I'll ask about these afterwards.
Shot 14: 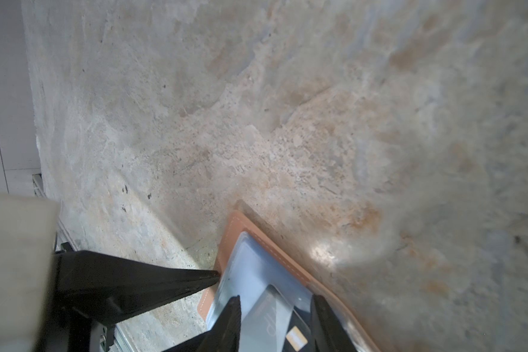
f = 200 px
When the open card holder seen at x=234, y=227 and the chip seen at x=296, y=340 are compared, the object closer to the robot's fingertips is the chip.
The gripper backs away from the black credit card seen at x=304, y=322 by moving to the left.
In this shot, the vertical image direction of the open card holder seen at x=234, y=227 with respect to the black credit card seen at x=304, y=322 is up.
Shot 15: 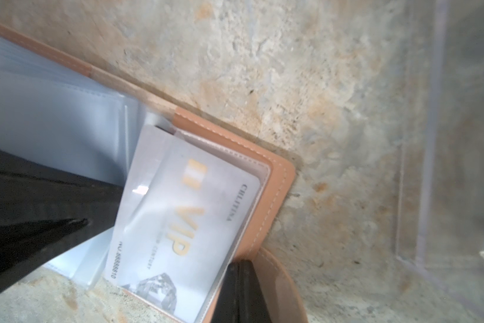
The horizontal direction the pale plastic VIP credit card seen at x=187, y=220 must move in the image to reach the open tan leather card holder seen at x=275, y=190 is right.
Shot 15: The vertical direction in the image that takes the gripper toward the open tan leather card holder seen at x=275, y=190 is up.
